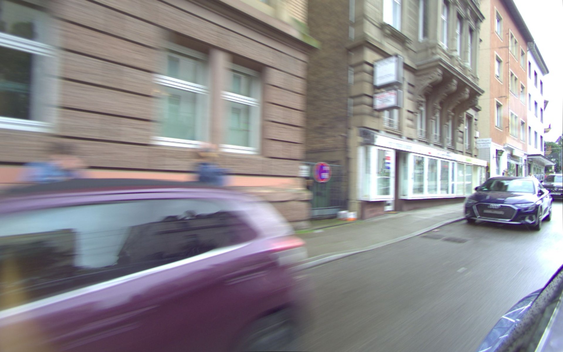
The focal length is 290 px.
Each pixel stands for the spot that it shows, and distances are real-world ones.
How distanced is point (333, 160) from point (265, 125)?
4.09 meters

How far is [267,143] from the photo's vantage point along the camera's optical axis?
21.5ft

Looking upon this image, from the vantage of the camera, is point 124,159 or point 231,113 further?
point 231,113

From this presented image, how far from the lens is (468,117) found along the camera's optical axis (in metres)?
16.5

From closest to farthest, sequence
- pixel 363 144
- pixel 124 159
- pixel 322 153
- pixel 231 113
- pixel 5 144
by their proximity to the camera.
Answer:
pixel 5 144 → pixel 124 159 → pixel 231 113 → pixel 363 144 → pixel 322 153

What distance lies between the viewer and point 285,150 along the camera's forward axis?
6828 millimetres

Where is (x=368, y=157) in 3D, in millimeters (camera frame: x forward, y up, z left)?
(9349, 485, -2908)

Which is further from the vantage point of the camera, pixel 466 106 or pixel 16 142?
pixel 466 106

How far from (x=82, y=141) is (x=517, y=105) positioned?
3005cm

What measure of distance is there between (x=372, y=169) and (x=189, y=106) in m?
5.68

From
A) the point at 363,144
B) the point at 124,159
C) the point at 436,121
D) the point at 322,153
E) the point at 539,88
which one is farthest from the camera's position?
the point at 539,88

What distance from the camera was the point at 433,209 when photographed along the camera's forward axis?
11.2m

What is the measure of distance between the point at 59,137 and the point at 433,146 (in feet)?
39.2

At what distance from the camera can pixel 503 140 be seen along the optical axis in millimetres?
20723

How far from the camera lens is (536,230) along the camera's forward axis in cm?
777

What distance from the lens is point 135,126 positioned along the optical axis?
186 inches

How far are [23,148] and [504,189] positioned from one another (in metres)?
11.2

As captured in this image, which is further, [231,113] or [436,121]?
[436,121]

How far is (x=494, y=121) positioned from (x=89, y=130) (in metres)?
22.9

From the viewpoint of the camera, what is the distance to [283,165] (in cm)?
681

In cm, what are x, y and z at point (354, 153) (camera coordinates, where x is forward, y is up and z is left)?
(931, 60, -245)

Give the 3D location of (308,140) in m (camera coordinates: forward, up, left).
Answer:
(11.11, 1.16, -1.15)

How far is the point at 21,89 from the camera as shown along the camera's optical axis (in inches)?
164
